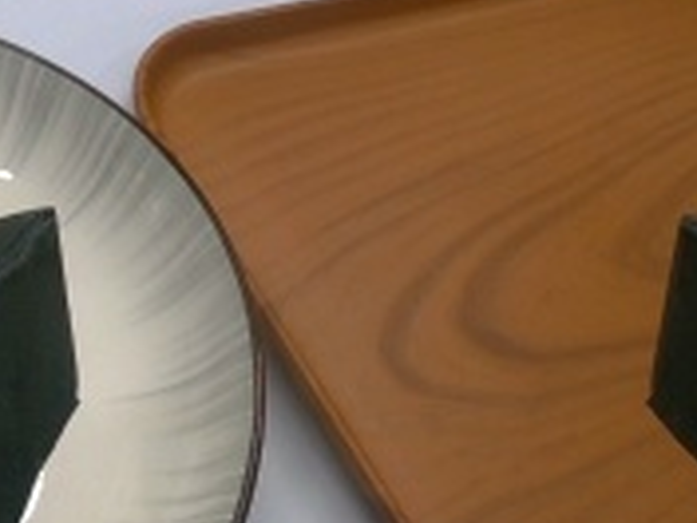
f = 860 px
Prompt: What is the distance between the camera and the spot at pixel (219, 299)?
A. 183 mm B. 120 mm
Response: A. 183 mm

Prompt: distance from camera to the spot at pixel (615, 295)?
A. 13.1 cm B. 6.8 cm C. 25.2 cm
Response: C. 25.2 cm

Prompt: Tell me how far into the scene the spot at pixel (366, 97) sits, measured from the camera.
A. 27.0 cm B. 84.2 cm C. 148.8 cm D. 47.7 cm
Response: A. 27.0 cm

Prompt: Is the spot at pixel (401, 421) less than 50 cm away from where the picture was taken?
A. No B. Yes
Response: B. Yes

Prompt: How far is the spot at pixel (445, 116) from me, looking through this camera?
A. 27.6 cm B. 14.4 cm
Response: A. 27.6 cm

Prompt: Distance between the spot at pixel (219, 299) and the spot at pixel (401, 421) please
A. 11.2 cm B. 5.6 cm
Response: B. 5.6 cm

